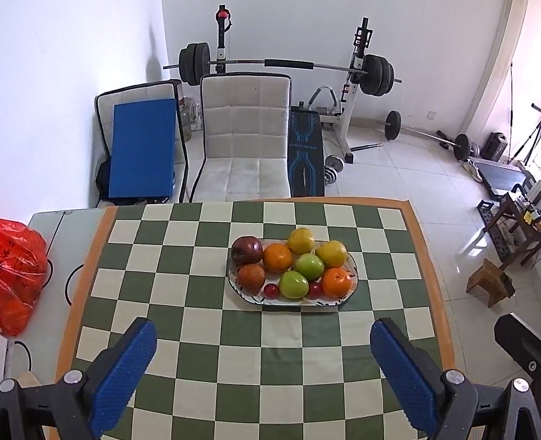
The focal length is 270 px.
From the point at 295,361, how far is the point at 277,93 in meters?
1.037

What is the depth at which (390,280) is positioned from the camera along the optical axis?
58.4 cm

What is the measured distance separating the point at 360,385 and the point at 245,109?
1.123 m

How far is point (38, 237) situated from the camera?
1.791 ft

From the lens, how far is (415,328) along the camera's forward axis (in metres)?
0.508

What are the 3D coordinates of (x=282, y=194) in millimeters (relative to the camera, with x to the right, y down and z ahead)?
(50, -110, 1161)

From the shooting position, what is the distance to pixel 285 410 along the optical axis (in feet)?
1.310

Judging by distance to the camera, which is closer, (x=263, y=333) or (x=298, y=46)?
(x=263, y=333)

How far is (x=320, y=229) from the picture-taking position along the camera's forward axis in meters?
0.667

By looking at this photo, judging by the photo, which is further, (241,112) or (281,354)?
(241,112)

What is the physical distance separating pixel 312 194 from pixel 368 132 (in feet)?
4.034

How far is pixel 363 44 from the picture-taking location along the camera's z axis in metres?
1.581

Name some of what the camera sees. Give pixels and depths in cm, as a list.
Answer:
- browner fruit [251,276]: 51.2 cm
- white padded chair [244,135]: 123.4 cm
- oval plate [328,301]: 52.3 cm
- dark red apple [246,249]: 52.8 cm
- green-and-cream checkered tablecloth [260,383]: 43.1 cm

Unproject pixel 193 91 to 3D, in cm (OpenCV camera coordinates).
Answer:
(-63.2, -109.1, 204.3)

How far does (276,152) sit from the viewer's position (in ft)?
4.232

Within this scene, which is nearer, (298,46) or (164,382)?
(164,382)

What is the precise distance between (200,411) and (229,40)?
2151 mm

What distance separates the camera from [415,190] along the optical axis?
6.265 feet
